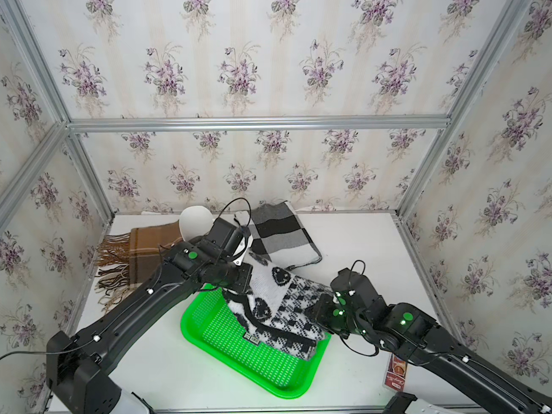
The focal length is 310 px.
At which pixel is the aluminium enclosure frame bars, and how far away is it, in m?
(73, 125), 0.955 m
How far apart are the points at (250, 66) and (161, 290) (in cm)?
70.8
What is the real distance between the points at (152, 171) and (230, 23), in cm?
54.8
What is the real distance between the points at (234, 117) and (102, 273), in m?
0.678
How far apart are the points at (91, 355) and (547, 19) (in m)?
1.136
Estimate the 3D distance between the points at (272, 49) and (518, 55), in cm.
60.8
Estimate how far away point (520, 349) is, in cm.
76.5
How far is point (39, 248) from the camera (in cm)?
87.6
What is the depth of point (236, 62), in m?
0.866
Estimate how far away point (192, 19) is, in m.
0.787
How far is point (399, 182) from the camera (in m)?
1.188
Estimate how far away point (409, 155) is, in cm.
108.6
